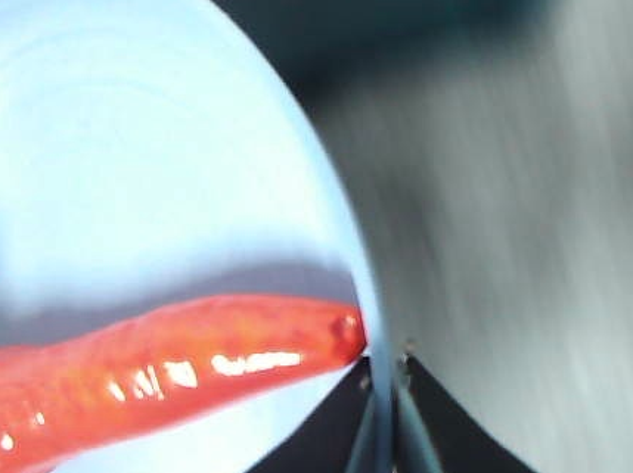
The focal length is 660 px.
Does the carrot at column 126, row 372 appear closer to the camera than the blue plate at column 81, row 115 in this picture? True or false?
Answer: True.
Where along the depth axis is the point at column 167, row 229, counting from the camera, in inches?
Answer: ~6.8in.
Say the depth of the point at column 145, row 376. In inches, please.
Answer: ~5.7in.
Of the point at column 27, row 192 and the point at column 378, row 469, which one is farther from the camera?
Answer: The point at column 27, row 192.
